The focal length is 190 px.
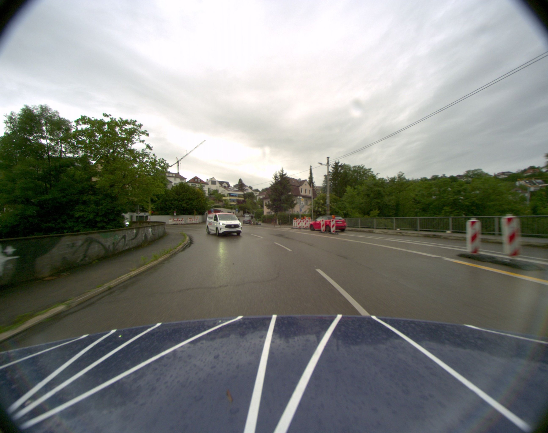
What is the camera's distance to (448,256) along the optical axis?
679 cm

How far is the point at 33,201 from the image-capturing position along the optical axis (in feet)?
65.3

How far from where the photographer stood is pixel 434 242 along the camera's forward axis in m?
9.85

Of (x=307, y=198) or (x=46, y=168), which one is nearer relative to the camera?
(x=46, y=168)

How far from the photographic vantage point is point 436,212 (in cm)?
3137

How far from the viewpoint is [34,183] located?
18.6 m

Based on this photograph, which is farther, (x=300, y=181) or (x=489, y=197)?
(x=300, y=181)

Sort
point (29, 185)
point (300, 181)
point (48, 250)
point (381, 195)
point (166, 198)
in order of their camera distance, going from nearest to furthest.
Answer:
point (48, 250) → point (29, 185) → point (381, 195) → point (166, 198) → point (300, 181)

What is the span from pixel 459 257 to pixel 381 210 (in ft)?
113

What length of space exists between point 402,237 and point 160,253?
1343 cm

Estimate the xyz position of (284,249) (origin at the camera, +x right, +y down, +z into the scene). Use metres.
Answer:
(0.45, 1.50, 9.26)

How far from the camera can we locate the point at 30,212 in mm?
18543

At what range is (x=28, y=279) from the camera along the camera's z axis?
14.2 ft

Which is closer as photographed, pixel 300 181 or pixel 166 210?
pixel 166 210

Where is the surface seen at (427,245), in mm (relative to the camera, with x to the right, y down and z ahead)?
(7172, 1254, 9056)

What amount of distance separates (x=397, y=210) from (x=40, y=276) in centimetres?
4624

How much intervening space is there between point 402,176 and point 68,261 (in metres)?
46.4

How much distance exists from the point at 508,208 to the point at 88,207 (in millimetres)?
55800

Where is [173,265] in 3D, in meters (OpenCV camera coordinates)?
(-3.72, 1.70, 7.03)

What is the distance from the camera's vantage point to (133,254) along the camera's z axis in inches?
334

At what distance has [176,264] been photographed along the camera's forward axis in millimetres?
7154

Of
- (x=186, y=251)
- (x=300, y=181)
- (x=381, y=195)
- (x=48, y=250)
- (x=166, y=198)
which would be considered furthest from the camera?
(x=300, y=181)

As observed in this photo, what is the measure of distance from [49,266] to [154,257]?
8.26ft
